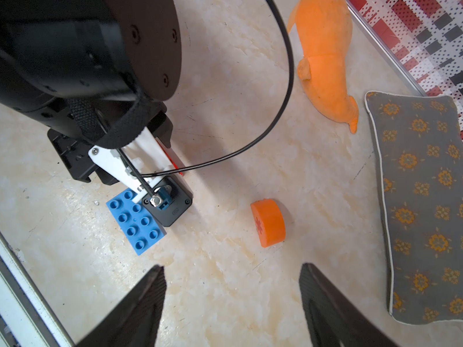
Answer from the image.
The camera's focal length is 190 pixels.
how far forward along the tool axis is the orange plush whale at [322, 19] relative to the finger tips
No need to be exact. 30 cm.
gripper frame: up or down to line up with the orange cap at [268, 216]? Down.
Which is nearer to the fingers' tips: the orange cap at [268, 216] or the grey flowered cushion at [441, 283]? The orange cap.
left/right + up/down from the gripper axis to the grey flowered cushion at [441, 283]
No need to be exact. Right by 31 cm; down by 18 cm.
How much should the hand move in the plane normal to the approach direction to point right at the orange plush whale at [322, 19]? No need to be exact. Right by 14 cm; up by 15 cm.
